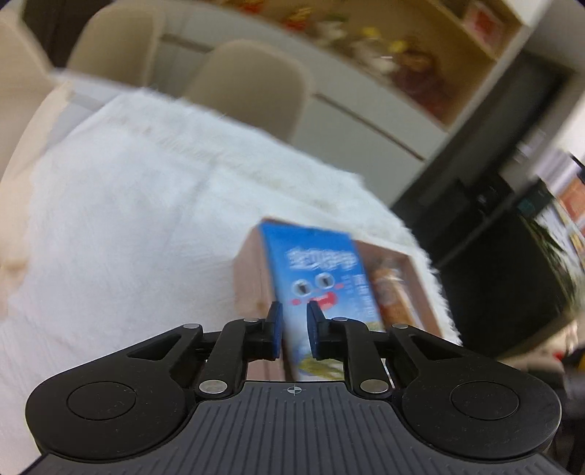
Which is further off, the surface at (480, 80) or the surface at (509, 128)? the surface at (509, 128)
At which pixel can you see the blue seaweed snack bag, and how far away, in cm? (318, 278), 21.1cm
If I'm looking through this camera, how far away is the surface at (196, 124)? 40.6cm
How far is the box at (252, 278) from me, looking through this camera? 22.0cm
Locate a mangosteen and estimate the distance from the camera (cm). I don't see the mangosteen anywhere in the frame.
